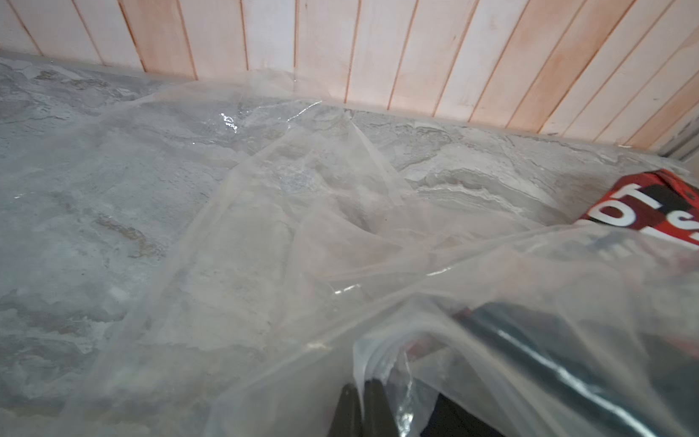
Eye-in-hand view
Question: How far off is pixel column 290, row 266 from whoever took this picture? Measure in centimetres.
Answer: roughly 25.7 cm

Question: How far off is pixel column 633, row 99 from whoever took this picture? Measure in centimetres.
Answer: roughly 45.0 cm

Question: How far off is pixel column 418, row 119 from whoever took this picture? Measure in centimetres.
Answer: roughly 41.4 cm

Question: How far off is pixel column 531, row 173 from whoever took this picture? Measure in centimetres.
Answer: roughly 38.8 cm

Question: How far off is pixel column 56, row 421 from whoever took this picture? Measure in centimetres.
Answer: roughly 17.8 cm

